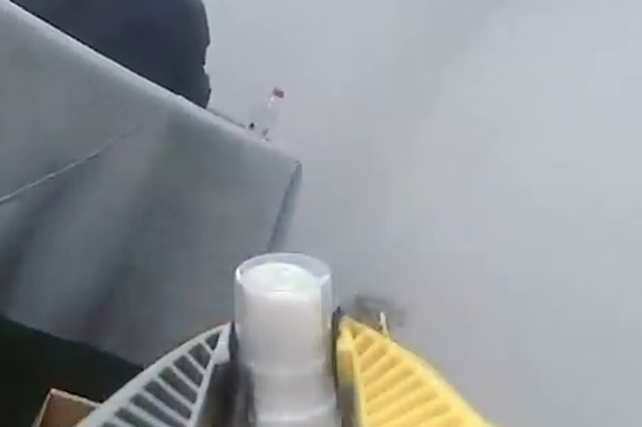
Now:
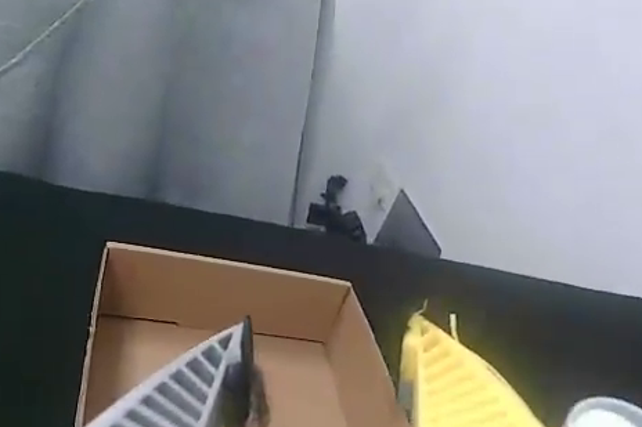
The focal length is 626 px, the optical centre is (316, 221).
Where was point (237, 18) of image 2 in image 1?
[207, 199]
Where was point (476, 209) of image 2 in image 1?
hidden
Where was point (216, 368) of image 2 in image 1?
on the gripper
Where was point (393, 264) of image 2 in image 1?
out of view
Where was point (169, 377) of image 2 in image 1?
on the gripper
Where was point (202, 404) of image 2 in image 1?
on the gripper
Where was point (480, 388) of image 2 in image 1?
on the gripper
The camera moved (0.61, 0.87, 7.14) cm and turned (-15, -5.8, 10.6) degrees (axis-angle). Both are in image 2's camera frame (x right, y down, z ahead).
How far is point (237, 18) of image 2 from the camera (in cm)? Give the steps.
In image 1: (207, 199)
Lens distortion: small
Without the rotation = (207, 199) rotated by (15, 5.8, -10.6) degrees = (251, 47)
Shift in y = 47 - 18 = 29 px
Pixels from centre = 47 - 221 = -174 px
Depth = (focal length * move down - pixels from centre * move ahead) / shift = (626 * 0.87 - (-174) * 7.14) / 29 = (544.62 - (-1242.36)) / 29 = 1786.98 / 29 = 61.6 cm
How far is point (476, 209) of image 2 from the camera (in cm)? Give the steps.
In image 1: hidden, so can't triangulate
Depth by eye ~ 128.7 cm
